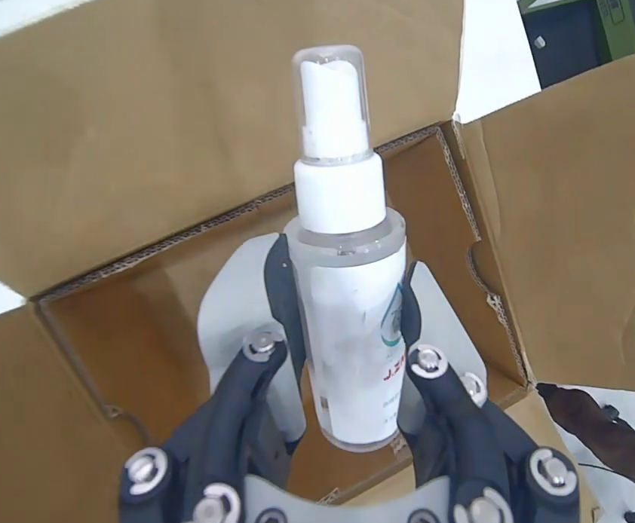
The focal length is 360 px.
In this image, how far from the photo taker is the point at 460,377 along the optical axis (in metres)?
0.08

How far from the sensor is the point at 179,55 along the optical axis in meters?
0.15

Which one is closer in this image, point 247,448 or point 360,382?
point 247,448

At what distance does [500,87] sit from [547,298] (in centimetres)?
30.2

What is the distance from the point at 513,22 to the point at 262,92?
1.380 feet

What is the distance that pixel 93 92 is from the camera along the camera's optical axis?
150mm

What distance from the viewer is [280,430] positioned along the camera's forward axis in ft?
0.31

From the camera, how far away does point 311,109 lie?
0.09m

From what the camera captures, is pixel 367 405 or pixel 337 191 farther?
pixel 367 405

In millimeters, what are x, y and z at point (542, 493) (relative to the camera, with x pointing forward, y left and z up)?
(60, -41, -43)

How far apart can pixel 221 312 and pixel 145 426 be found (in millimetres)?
225

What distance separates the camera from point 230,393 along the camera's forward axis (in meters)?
0.08

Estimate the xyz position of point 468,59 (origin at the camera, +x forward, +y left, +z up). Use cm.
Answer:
(41.6, -18.0, 24.2)

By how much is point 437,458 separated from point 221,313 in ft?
0.22

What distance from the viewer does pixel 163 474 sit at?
2.76 inches

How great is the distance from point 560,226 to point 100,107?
0.869 ft

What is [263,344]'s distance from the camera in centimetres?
9.2

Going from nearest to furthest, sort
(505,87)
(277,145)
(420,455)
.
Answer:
(420,455), (277,145), (505,87)

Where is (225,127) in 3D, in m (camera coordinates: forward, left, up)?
(0.185, 0.046, 0.067)

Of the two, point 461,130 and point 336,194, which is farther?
point 461,130

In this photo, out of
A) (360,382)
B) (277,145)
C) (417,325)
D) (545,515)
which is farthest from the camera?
(277,145)

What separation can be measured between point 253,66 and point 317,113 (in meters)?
0.09

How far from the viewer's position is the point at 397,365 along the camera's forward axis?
131 mm
